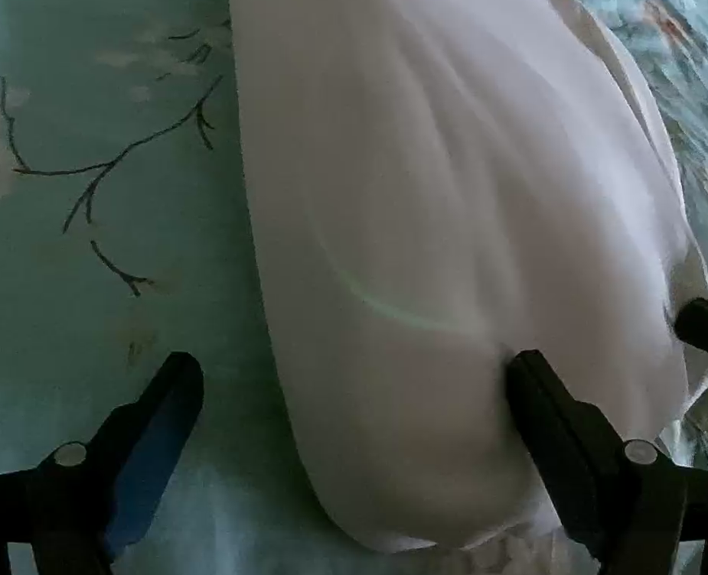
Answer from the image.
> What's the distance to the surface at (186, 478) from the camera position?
11.7 cm.
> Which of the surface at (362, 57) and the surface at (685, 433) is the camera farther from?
The surface at (685, 433).
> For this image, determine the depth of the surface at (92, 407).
11.6 cm.
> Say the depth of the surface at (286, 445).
13.0 cm.
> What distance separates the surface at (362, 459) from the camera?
10.1 cm.
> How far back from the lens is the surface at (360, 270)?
10.6 cm.
